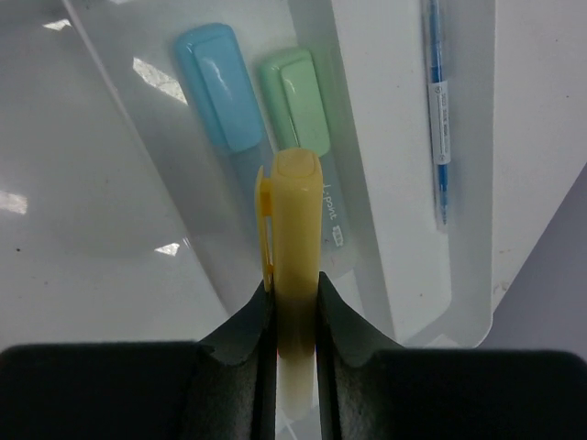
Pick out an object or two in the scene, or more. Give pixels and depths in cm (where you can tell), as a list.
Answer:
- clear tray [119,165]
- yellow marker [295,229]: 9.5 cm
- light-blue stick [218,88]: 12.9 cm

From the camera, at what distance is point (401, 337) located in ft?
0.898

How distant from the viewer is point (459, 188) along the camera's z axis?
0.223m

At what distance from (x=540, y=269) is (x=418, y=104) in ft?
0.858

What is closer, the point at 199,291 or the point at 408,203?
the point at 199,291

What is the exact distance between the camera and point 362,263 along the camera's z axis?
0.215 m

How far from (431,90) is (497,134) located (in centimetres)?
8.0

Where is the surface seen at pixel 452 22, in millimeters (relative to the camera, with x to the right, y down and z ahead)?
(75, -100, 175)

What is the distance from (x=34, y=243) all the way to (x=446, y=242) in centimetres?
23.7

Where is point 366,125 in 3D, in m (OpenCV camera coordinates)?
(0.034, -0.052, 0.186)

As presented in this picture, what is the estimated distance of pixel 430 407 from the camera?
31 mm

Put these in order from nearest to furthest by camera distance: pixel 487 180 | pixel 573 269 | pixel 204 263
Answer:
1. pixel 204 263
2. pixel 487 180
3. pixel 573 269

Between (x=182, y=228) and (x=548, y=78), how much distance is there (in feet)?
0.860

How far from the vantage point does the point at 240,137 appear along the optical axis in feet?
0.457

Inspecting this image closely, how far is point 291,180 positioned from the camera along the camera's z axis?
0.290 ft

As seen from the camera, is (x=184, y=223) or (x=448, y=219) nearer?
(x=184, y=223)

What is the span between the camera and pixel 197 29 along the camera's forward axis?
126mm

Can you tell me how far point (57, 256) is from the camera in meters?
0.139
